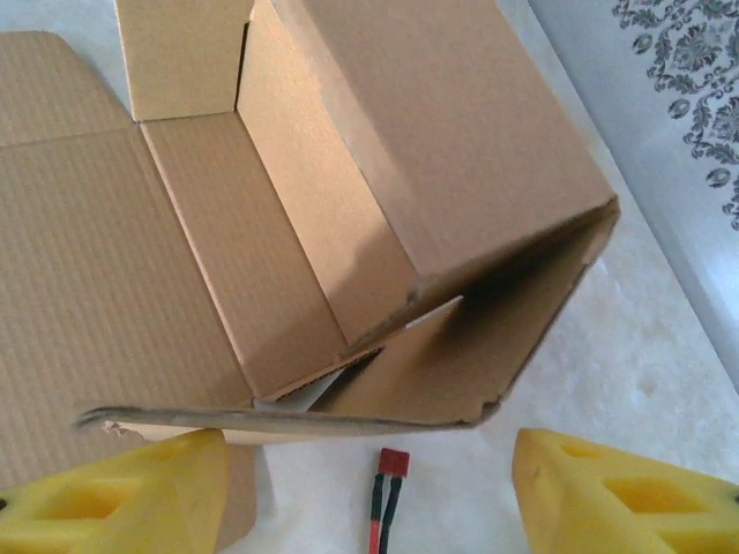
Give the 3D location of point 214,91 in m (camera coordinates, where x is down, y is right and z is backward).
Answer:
(-0.093, -0.076, -0.221)

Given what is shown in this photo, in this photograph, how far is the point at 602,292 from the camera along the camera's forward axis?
30.3cm

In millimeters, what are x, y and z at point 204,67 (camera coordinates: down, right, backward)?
(-97, -74, -203)

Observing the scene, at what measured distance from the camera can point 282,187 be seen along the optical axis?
8.89 inches

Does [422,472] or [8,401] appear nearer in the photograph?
[8,401]

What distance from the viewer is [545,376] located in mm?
262

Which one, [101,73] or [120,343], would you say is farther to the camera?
[101,73]

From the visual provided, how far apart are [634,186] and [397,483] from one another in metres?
0.32

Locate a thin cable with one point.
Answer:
(394, 491)

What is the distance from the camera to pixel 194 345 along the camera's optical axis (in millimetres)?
197

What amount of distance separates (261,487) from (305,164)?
0.14 meters

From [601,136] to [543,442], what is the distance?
351 mm

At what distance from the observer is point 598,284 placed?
30.5cm

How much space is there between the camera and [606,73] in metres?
0.38

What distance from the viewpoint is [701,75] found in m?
0.32

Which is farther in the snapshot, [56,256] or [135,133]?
[135,133]

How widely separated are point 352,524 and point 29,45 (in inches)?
10.48

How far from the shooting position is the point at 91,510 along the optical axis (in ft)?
0.23
